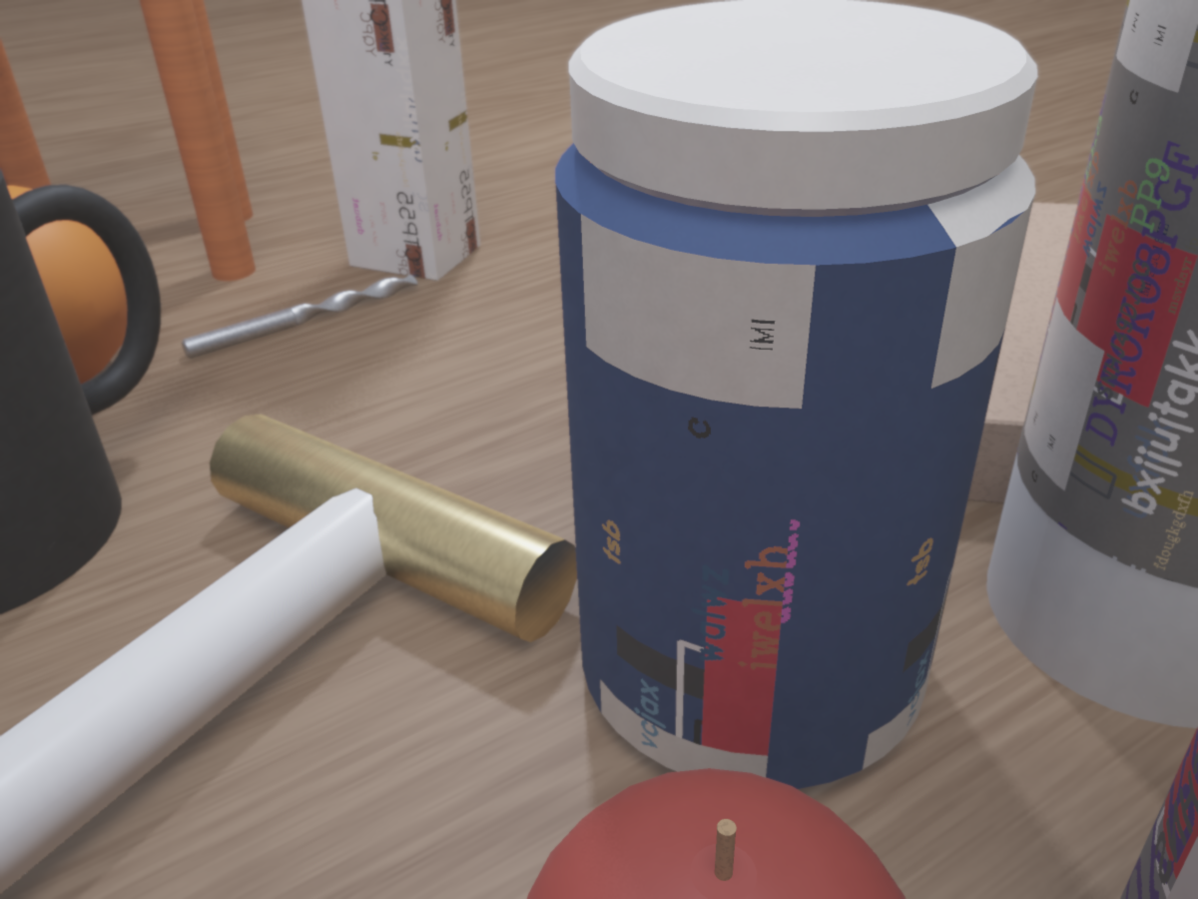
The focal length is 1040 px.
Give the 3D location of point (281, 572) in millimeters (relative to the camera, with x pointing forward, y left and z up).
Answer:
(247, 76, -29)

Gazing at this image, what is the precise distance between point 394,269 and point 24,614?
0.700 ft

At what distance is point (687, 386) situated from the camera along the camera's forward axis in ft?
0.539

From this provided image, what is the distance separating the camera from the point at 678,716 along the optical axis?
20.9 centimetres

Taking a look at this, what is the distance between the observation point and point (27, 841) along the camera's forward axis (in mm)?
199

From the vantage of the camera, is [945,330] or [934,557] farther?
[934,557]

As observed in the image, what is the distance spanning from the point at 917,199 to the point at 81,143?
22.96 inches

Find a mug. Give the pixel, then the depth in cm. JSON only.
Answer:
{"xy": [48, 400], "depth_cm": 26.9}

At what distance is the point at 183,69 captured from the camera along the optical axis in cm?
39.0

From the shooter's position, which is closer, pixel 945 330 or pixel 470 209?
pixel 945 330

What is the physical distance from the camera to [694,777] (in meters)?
0.161

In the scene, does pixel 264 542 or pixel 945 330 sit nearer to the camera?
pixel 945 330

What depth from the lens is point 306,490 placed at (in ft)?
0.910

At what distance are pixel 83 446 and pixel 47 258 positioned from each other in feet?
0.261

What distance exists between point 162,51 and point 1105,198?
1.101 feet

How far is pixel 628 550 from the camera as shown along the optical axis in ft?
0.635

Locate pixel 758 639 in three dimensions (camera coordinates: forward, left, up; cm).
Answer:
(19.0, -2.9, -3.5)

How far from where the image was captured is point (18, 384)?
25.8 centimetres
